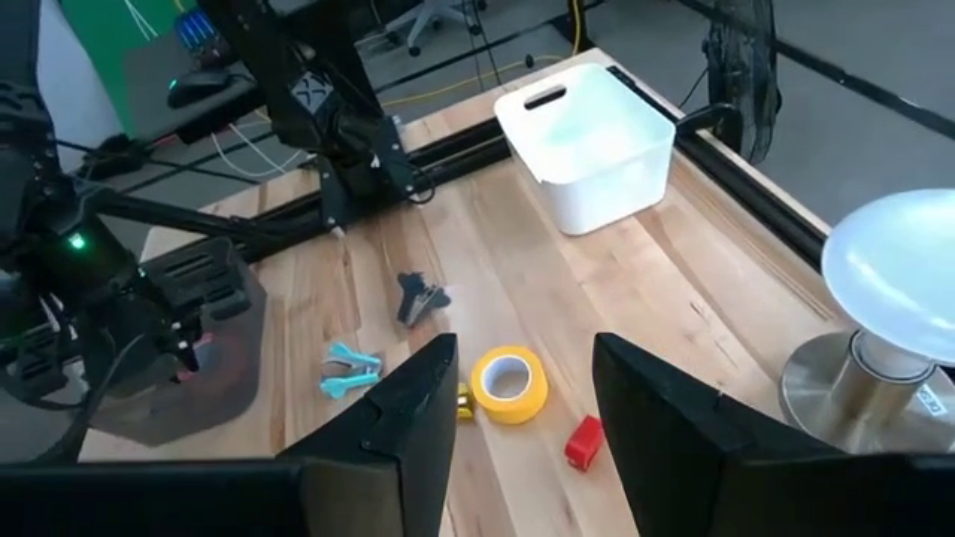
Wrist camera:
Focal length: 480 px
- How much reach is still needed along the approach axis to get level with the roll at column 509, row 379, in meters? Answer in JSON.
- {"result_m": 0.259}
